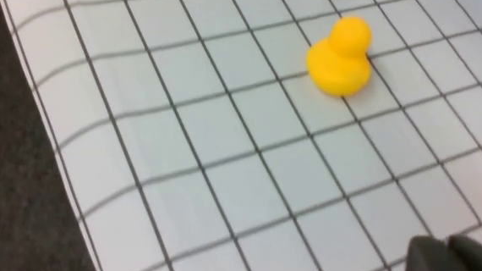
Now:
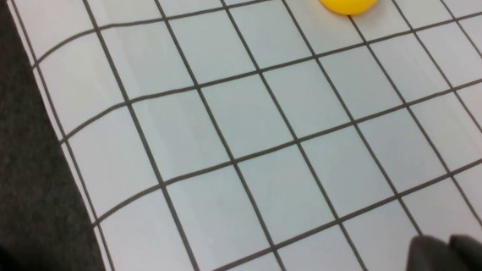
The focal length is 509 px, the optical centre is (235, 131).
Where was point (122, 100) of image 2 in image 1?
[133, 182]
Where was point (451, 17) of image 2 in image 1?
[438, 93]
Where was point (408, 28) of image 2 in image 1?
[397, 105]
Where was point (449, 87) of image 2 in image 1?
[436, 161]
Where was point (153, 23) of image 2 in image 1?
[163, 111]
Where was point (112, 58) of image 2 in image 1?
[126, 144]
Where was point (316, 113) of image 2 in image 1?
[311, 189]
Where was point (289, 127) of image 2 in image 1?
[285, 203]
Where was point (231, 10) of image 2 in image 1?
[233, 95]
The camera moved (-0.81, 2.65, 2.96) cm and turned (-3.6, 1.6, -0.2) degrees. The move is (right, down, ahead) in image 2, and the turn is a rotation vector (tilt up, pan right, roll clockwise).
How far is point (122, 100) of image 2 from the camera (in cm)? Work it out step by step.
Same point in image 1: (133, 182)
Lens distortion: small
With the camera's turn undone = (133, 182) rotated by (3.6, -1.6, 0.2) degrees = (118, 150)
Disparity in y = 150 - 100 = 50 px
Pixels from centre = 150 - 131 = 19 px
Depth = (focal length × move down - pixels from centre × move ahead) / disparity = (509 × 2.65 - 19 × 2.96) / 50 = (1348.85 - 56.24) / 50 = 1292.61 / 50 = 25.9 cm
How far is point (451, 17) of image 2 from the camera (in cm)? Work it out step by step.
Same point in image 1: (438, 93)
Lens distortion: small
With the camera's turn undone = (438, 93) rotated by (3.6, -1.6, 0.2) degrees = (423, 62)
Disparity in y = 62 - 17 = 45 px
Pixels from centre = 62 - 131 = -69 px
Depth = (focal length × move down - pixels from centre × move ahead) / disparity = (509 × 2.65 - (-69) × 2.96) / 45 = (1348.85 - (-204.24)) / 45 = 1553.09 / 45 = 34.5 cm
